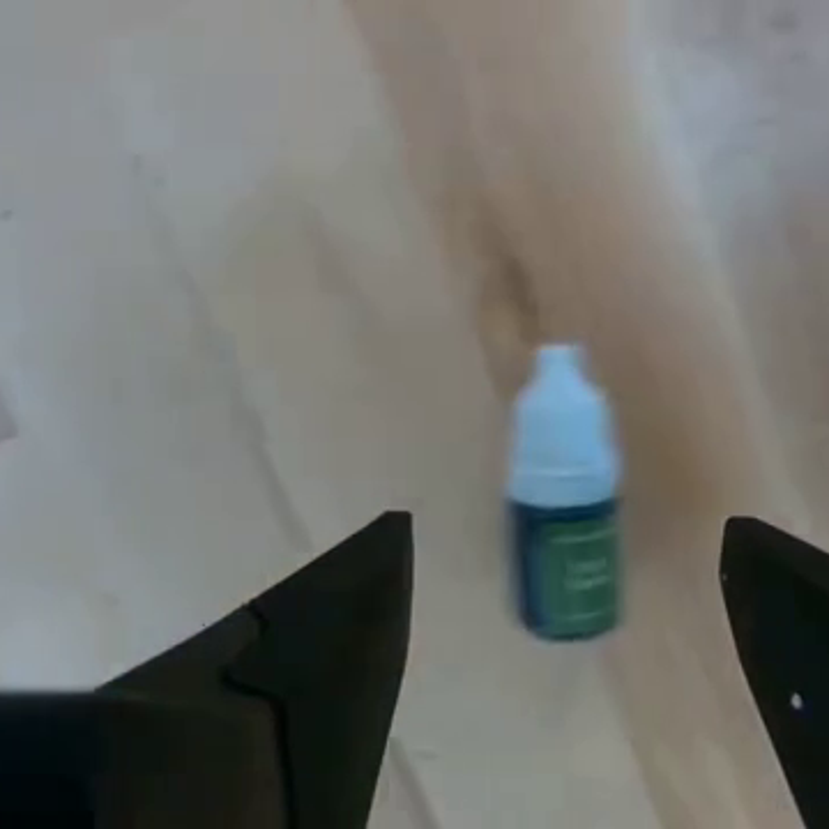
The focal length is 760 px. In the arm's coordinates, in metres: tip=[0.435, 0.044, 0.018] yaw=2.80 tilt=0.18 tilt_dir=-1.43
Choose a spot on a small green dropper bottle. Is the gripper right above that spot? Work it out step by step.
Small green dropper bottle: at (567, 535)
Going straight down, the gripper lands at: (574, 540)
Gap right in the picture ~ -0.001 m
Gap up in the picture ~ 0.001 m
Picture right, in the arm's axes = (cos(yaw), sin(yaw)) = (cos(2.80), sin(2.80)) = (-0.942, 0.335)
Picture up, in the arm's axes = (-sin(yaw), cos(yaw)) = (-0.335, -0.942)
Move = gap right * picture right + gap up * picture up = -0.001 * (-0.942, 0.335) + 0.001 * (-0.335, -0.942) = (0.001, -0.001) m
New position = tip + move = (0.435, 0.044) + (0.001, -0.001) = (0.436, 0.043) m
Distance to move = sqrt(0.001**2 + (-0.001)**2) = 0.001 m
Lined up (within 0.02 m)? 0.001 < 0.02, so yes
